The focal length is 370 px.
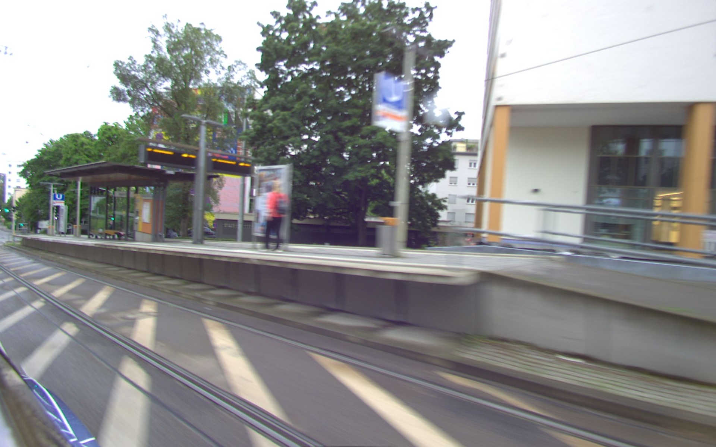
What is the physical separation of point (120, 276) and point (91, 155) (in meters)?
55.6

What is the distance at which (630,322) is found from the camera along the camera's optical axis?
3925 millimetres

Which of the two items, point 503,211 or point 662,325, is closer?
point 662,325

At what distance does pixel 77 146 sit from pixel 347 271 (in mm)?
66460

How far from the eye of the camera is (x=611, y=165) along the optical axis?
15.8 meters

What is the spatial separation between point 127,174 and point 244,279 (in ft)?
184

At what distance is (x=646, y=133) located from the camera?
597 inches

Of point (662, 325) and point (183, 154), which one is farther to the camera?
point (183, 154)

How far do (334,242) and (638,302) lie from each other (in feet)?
97.0

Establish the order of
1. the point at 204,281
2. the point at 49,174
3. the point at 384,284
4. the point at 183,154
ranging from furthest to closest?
the point at 49,174 > the point at 183,154 > the point at 204,281 > the point at 384,284

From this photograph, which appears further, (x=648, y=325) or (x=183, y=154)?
(x=183, y=154)

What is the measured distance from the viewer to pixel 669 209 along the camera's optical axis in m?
15.2

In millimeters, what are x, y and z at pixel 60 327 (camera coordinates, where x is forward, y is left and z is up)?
(7520, 5908, -2063)

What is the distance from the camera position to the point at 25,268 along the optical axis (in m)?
22.9

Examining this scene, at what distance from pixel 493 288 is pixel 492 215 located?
507 inches

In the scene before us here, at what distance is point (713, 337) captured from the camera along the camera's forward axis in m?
3.63

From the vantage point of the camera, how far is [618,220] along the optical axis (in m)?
16.4

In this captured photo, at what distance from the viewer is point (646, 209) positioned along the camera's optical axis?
15889 mm

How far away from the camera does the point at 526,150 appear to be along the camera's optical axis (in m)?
16.8

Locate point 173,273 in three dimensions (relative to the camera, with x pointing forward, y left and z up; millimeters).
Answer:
(8774, 4225, -1184)

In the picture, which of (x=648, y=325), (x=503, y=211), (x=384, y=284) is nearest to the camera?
(x=648, y=325)

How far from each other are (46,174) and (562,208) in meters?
73.9

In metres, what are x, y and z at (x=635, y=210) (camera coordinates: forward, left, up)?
(16.17, -12.30, 0.51)
